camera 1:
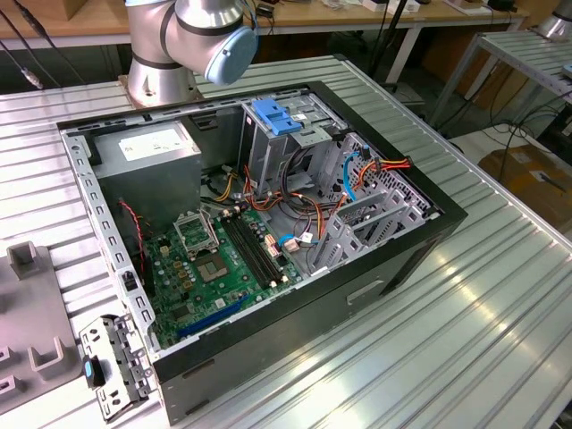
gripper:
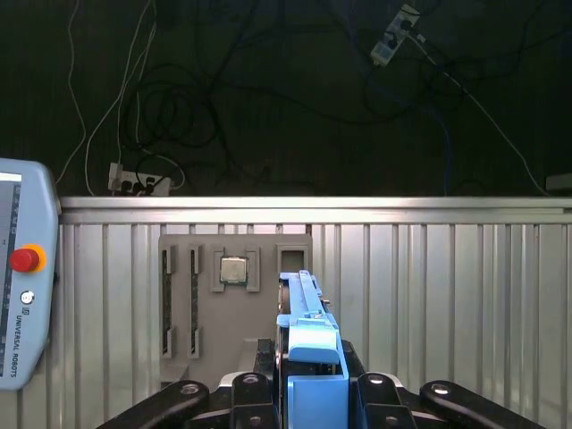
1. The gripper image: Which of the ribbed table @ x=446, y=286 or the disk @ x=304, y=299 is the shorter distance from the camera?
the disk
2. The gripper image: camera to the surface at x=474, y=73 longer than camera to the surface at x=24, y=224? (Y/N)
Y
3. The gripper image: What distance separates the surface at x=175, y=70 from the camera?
1.32 metres
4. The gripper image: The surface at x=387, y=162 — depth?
1.34 metres
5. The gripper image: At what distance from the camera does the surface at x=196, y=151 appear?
1.32 metres
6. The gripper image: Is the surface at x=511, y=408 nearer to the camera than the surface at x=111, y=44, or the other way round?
the surface at x=511, y=408
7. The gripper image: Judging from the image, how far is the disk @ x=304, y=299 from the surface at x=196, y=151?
1.23 metres
